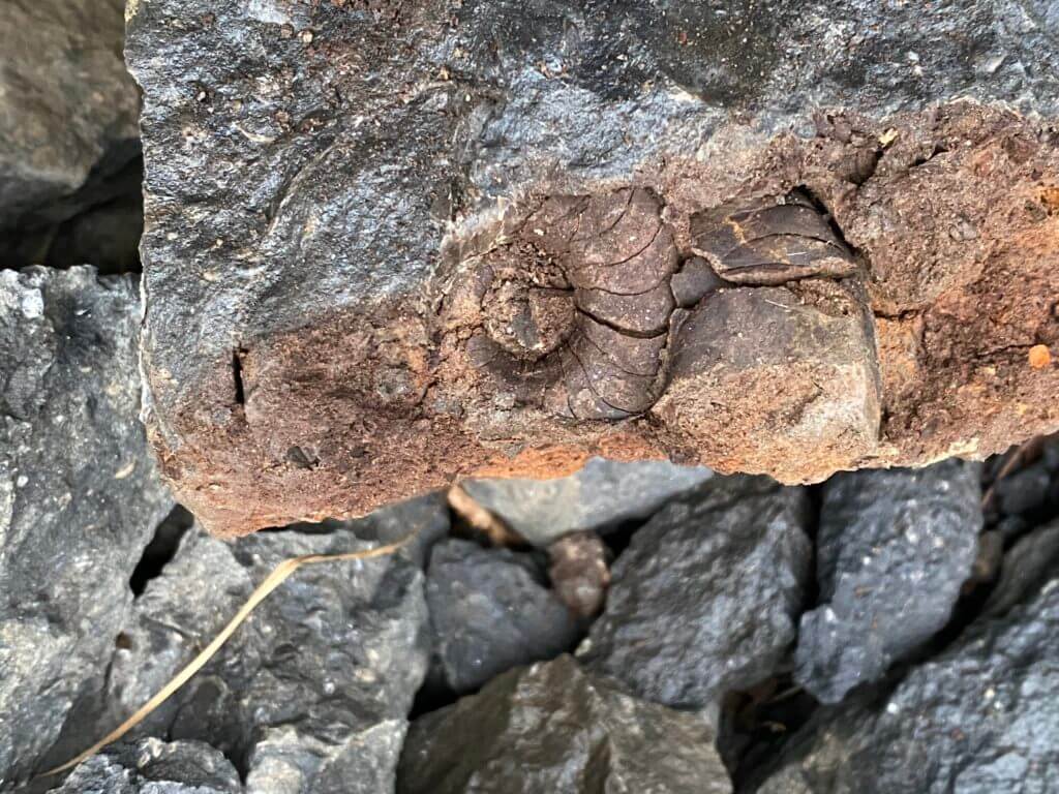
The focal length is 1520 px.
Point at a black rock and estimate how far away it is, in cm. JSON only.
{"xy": [885, 571], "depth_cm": 32.0}
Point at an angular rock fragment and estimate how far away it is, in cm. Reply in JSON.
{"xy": [583, 497], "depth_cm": 34.3}
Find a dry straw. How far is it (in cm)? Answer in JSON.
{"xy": [223, 637], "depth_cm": 30.2}
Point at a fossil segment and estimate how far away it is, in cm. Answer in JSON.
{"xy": [769, 241], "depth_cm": 24.7}
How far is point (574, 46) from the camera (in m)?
0.25
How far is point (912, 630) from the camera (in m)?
0.32
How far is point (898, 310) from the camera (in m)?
0.26
